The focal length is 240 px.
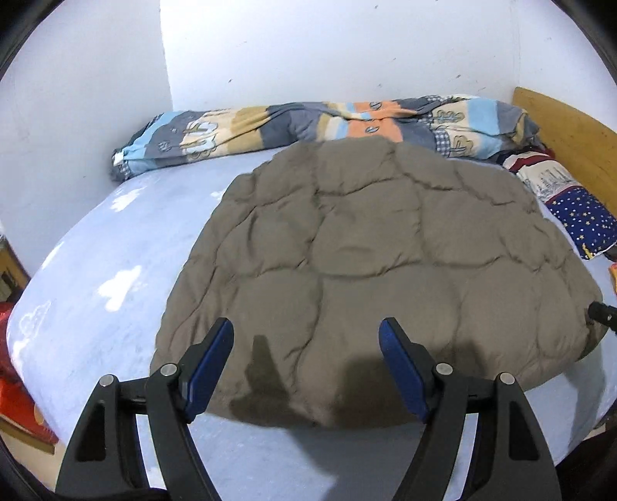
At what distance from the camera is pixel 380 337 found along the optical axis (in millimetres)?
107

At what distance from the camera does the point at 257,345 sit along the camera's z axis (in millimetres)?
149

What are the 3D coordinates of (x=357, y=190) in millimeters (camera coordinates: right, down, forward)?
(52, -69, 232)

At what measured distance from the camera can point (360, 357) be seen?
136mm

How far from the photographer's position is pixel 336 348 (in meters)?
0.142

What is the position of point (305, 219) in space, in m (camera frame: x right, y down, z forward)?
(-0.001, -0.036, 0.220)

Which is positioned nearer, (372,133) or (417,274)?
(417,274)

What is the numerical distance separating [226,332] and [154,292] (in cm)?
25.5

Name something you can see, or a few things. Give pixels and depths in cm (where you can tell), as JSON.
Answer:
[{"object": "patchwork duvet", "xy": [308, 127], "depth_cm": 65.3}, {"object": "light blue bed", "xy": [96, 269]}, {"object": "large grey-brown quilted garment", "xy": [366, 262], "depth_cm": 17.6}]

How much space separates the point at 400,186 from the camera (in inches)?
8.64

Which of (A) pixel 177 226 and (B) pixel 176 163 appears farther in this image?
(B) pixel 176 163

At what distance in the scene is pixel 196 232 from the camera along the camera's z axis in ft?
1.246

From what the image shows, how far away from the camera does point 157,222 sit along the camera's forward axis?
420mm

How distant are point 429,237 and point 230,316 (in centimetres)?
16.9

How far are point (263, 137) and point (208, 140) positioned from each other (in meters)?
0.183

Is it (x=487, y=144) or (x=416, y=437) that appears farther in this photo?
(x=487, y=144)

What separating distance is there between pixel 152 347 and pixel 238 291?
0.515 feet

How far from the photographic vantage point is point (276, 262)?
0.628ft
